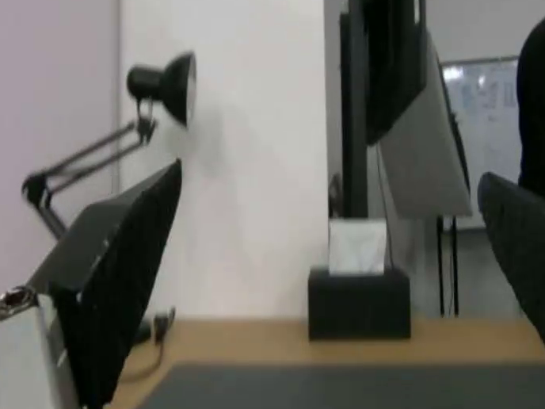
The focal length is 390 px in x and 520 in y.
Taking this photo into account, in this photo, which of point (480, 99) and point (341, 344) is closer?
point (341, 344)

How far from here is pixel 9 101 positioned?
3.186 feet

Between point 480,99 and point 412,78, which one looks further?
point 480,99

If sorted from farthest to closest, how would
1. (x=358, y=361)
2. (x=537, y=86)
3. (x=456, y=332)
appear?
(x=537, y=86) > (x=456, y=332) > (x=358, y=361)

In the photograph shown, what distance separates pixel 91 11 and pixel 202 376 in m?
0.726

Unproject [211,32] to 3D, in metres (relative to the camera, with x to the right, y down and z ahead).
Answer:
(-0.148, -0.319, 0.956)

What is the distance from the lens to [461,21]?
2846mm

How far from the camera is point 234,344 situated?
2.501 ft

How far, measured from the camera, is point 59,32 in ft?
3.142

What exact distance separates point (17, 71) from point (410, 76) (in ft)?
3.123

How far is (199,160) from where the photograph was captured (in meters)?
0.961

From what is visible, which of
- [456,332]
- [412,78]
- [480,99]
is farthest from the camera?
[480,99]

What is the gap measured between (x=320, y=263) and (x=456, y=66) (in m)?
2.357

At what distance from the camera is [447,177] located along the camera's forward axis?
6.267 feet

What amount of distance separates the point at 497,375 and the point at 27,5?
1.166 metres

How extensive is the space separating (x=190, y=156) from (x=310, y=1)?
406 millimetres

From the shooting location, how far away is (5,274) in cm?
97.2

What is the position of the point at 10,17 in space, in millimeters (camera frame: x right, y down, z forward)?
(-643, -345, 972)

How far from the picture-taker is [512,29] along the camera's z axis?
2754 millimetres

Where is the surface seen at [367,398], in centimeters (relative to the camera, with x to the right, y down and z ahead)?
(12.9, 19.7, 52.0)

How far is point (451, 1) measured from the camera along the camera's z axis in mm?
2871

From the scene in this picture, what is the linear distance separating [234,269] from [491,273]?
2.730m

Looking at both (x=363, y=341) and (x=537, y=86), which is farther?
(x=537, y=86)
